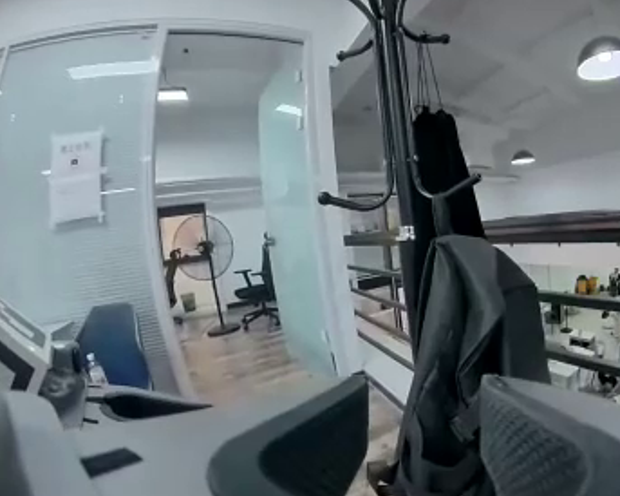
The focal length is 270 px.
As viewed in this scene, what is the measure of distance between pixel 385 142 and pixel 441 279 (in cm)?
24.2

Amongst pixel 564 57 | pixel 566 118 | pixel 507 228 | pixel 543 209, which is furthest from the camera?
pixel 543 209

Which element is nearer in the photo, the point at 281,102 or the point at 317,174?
the point at 317,174

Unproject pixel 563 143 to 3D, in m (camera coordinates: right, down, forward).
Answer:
(4.205, -1.917, 3.181)

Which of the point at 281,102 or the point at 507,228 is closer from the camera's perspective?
the point at 507,228

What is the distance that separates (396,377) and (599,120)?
197.05 inches

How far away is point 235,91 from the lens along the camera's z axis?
11.598ft

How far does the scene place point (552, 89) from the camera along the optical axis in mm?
2731

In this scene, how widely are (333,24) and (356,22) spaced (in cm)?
39.0

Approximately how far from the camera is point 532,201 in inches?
162.03

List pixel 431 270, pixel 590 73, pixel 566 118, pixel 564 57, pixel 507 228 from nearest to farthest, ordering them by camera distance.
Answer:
pixel 431 270 < pixel 507 228 < pixel 590 73 < pixel 564 57 < pixel 566 118

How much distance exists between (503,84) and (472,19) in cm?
149.2

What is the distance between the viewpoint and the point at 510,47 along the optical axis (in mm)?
2327

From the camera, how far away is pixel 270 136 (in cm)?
224.2

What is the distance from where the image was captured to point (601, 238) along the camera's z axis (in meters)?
0.379

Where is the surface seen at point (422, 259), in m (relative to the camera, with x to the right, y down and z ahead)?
(0.164, 0.018, 0.383)

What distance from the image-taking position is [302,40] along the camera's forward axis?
5.320ft

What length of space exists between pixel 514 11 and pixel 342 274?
326.9 cm

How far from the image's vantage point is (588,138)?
107.47 inches

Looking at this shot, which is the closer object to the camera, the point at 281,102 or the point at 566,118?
the point at 281,102

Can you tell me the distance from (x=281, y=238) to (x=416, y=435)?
2.012 metres

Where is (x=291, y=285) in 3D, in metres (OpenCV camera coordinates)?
(-0.141, 0.279, 2.157)

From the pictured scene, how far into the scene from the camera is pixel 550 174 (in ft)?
12.074
